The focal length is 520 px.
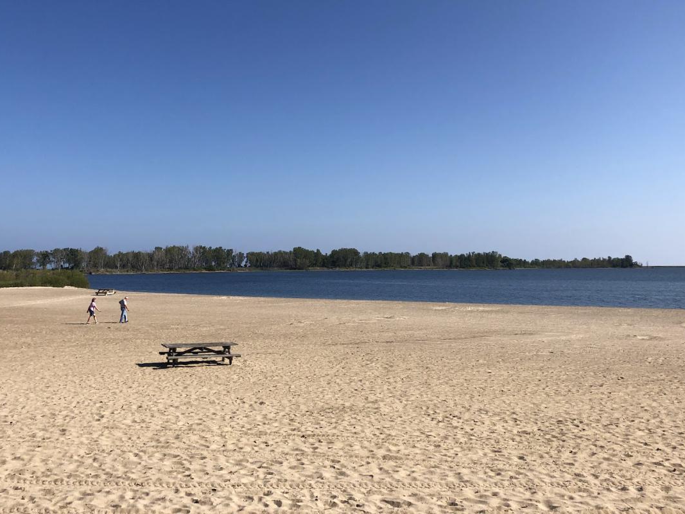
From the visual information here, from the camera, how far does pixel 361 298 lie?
179ft

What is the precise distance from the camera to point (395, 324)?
24.4m

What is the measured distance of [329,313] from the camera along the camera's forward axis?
101ft

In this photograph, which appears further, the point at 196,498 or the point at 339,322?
the point at 339,322

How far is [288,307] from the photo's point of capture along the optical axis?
35649 millimetres

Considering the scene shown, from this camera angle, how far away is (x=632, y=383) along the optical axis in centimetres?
1173

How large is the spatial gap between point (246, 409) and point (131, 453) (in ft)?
8.53

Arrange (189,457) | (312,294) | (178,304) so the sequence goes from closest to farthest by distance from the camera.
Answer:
(189,457)
(178,304)
(312,294)

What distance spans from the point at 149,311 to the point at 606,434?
28359 mm

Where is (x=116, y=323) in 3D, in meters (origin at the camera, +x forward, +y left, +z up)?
(23.79, 10.62, -3.13)

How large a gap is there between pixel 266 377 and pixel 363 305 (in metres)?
25.8

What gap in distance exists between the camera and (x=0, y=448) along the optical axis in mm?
6685

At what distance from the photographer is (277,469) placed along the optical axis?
622 centimetres

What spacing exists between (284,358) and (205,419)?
632cm

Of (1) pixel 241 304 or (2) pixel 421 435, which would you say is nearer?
(2) pixel 421 435

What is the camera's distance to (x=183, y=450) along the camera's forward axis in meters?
6.81

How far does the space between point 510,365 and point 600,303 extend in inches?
1511

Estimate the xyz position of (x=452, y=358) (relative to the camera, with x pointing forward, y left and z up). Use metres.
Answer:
(14.89, -3.14, -2.91)

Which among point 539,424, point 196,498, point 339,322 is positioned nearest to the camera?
point 196,498

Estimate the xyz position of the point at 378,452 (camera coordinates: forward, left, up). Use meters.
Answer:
(6.94, -0.48, -2.62)

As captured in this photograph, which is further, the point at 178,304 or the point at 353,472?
the point at 178,304

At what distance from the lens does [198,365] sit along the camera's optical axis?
13548mm

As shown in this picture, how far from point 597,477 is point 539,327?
18.4 meters
